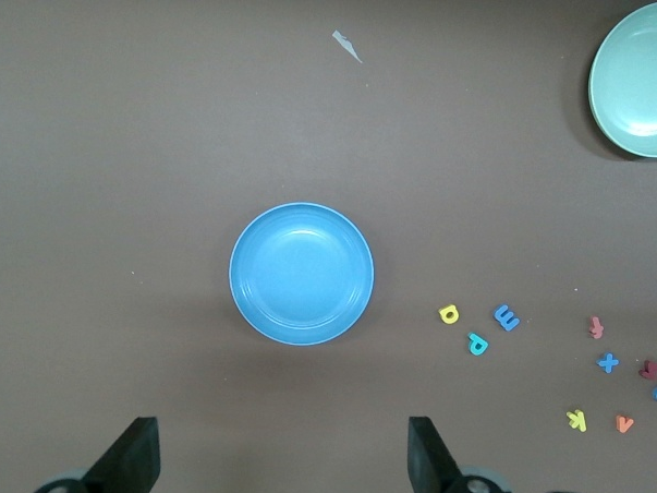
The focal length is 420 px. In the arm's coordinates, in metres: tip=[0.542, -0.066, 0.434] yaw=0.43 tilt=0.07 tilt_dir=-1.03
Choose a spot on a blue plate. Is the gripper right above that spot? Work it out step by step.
Blue plate: pixel (302, 264)
Spot straight below the gripper: (302, 261)
Offset right in the image ≈ 0.001 m
Offset up in the image ≈ -0.004 m
Image right, in the arm's axes = (cos(yaw), sin(yaw)) = (cos(0.43), sin(0.43)) = (0.909, 0.417)
Image up, in the arm's axes = (-sin(yaw), cos(yaw)) = (-0.417, 0.909)
Move = offset right * image right + offset up * image up = 0.001 * (0.909, 0.417) + (-0.004) * (-0.417, 0.909) = (0.003, -0.003) m
Target = tip + move = (0.542, -0.066) + (0.003, -0.003) = (0.545, -0.069) m
Length of the move = sqrt(0.003^2 + (-0.003)^2) = 0.004 m
Lined up (within 0.02 m)? 0.004 < 0.02, so yes
